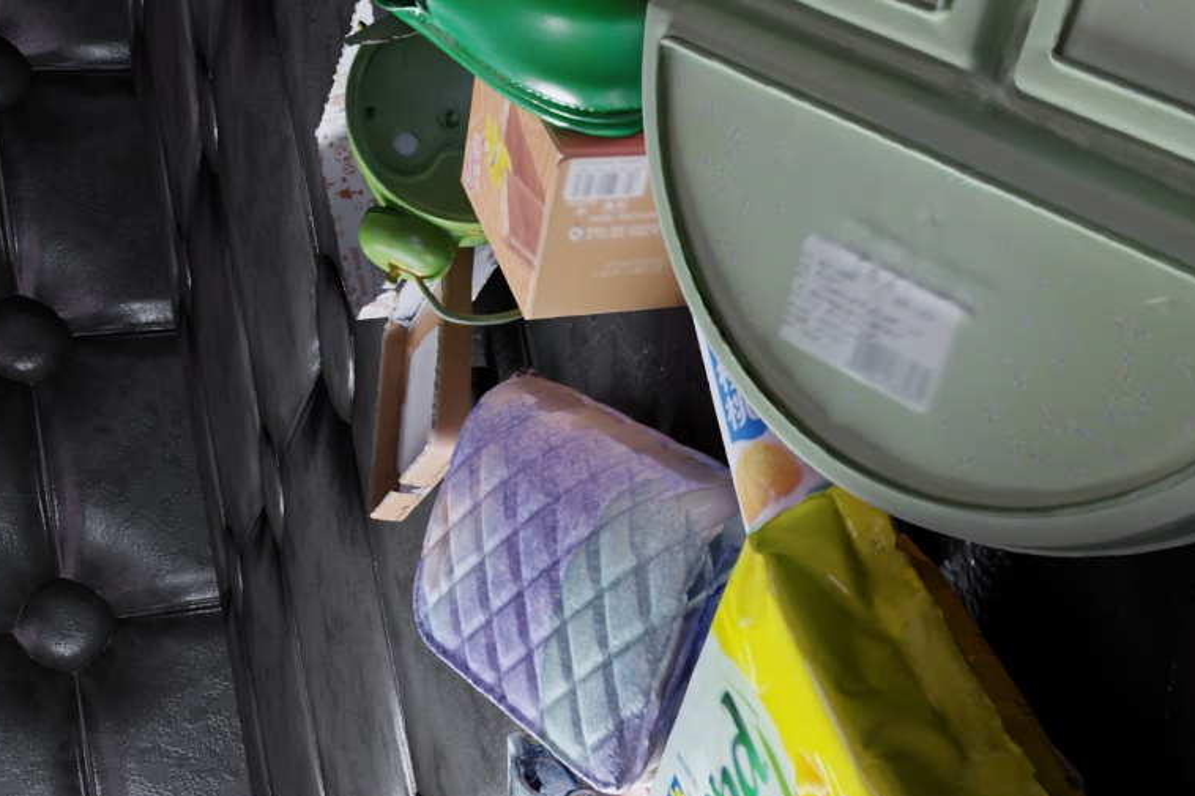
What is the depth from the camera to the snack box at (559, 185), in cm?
57.0
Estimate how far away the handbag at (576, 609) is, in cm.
61.5
